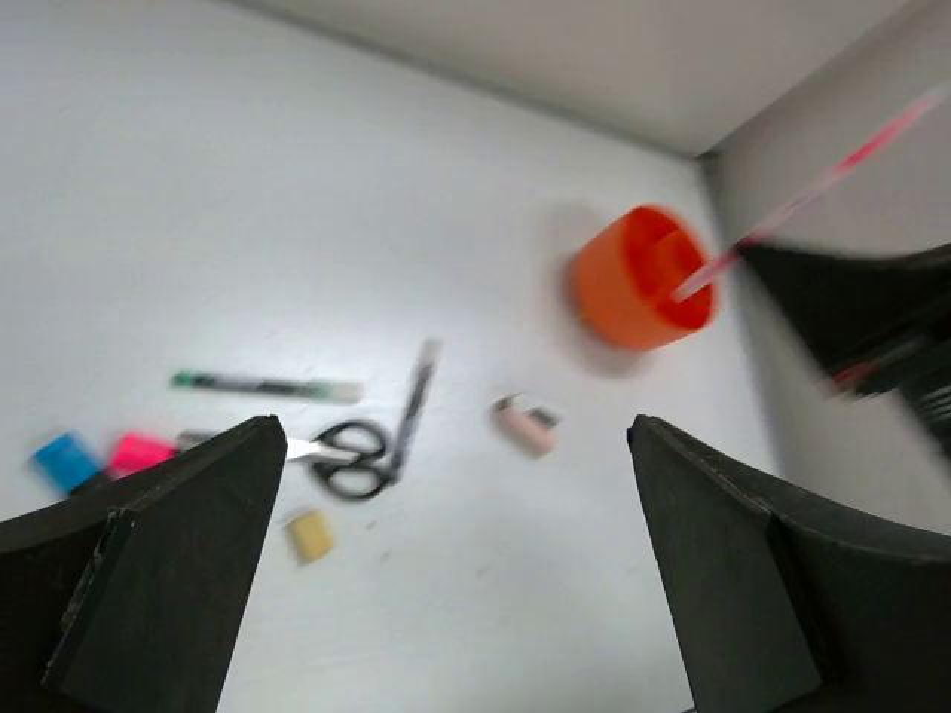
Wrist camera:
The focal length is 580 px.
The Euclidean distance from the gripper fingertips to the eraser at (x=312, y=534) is 321 millimeters.
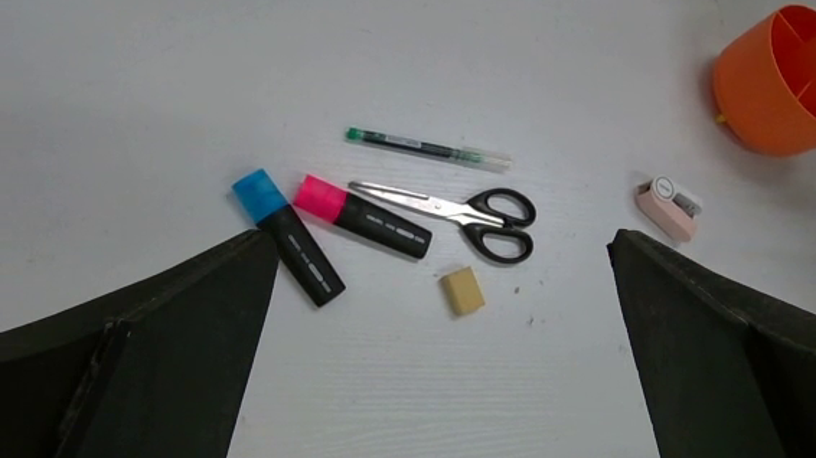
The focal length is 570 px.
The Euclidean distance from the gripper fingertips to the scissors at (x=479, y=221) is 311 millimeters.
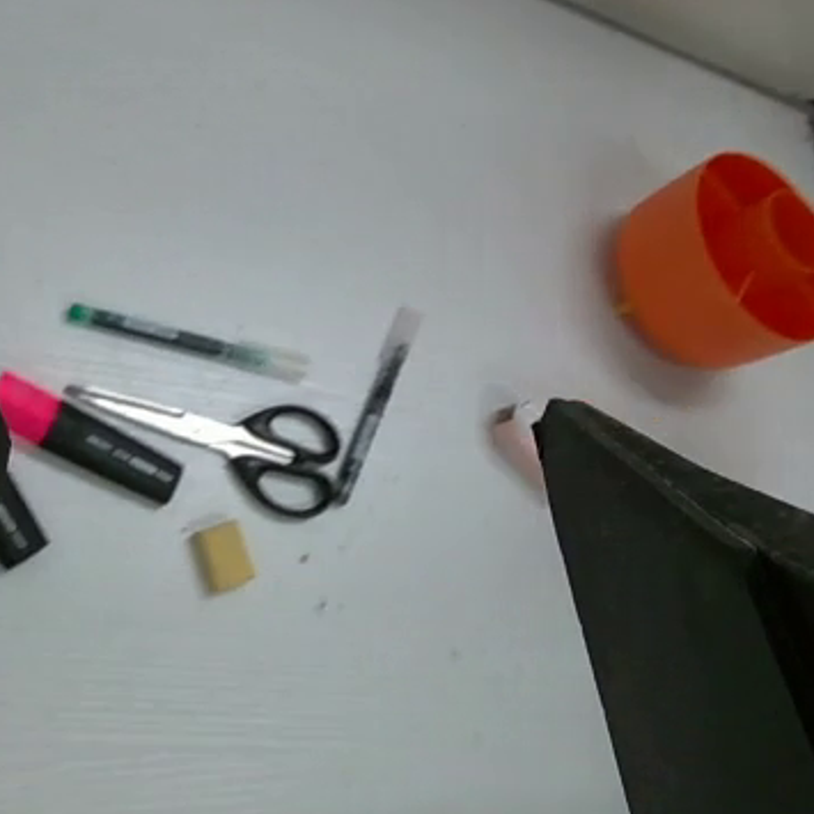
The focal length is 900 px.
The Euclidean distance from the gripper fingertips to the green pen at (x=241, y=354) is 365 millimeters.
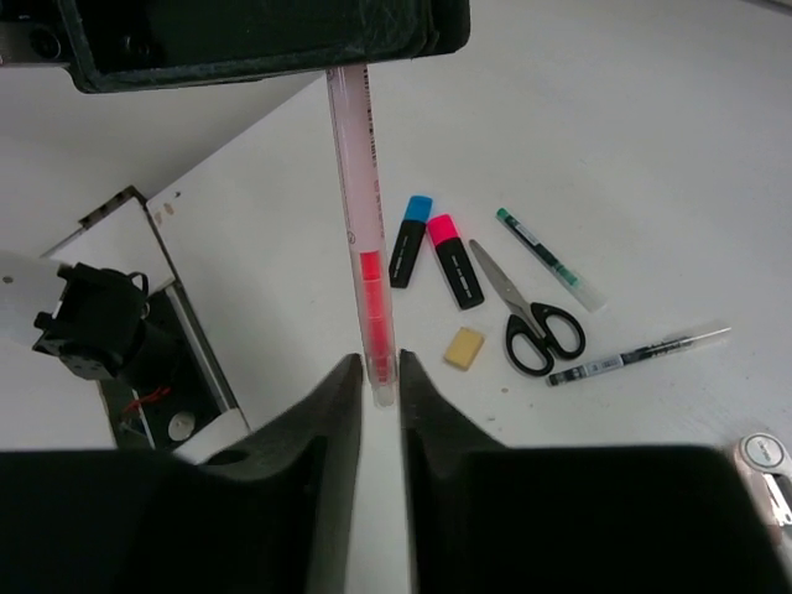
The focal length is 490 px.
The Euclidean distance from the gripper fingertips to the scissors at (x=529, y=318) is 301 millimeters.
